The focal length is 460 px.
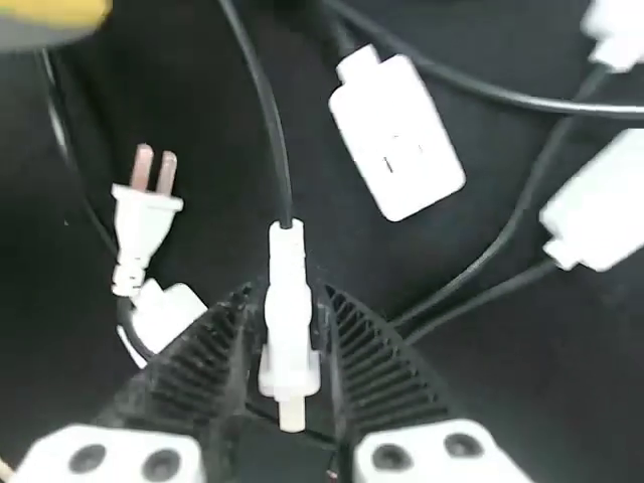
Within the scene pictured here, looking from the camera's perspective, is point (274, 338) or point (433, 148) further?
point (433, 148)

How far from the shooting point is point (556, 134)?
178mm

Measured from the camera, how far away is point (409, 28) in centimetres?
16.5

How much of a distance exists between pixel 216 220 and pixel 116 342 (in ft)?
0.224

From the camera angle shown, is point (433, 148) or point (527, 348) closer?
point (433, 148)

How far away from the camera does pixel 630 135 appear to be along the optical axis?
169 mm

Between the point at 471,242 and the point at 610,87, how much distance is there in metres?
0.078

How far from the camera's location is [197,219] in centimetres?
18.0

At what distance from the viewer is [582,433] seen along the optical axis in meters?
0.215

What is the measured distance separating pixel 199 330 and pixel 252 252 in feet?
0.256

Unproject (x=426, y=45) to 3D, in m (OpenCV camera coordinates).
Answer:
(0.040, -0.069, 0.167)

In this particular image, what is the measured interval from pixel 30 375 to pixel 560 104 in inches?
9.41

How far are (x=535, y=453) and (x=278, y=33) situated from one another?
21.7 cm

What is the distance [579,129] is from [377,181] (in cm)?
8.6

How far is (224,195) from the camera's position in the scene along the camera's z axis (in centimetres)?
17.8

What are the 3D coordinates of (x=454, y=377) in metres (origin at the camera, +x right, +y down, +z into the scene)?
(0.062, 0.064, 0.204)

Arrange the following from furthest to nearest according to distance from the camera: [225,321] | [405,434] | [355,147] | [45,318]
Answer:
[45,318] > [355,147] > [225,321] > [405,434]

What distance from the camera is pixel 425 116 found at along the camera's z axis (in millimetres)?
157

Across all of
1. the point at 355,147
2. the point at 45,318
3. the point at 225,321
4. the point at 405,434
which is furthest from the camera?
the point at 45,318

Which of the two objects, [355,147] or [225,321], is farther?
[355,147]

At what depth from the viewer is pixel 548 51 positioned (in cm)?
17.0

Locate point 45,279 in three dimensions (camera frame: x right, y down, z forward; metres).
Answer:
(-0.108, 0.018, 0.183)

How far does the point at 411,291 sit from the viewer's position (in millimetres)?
192
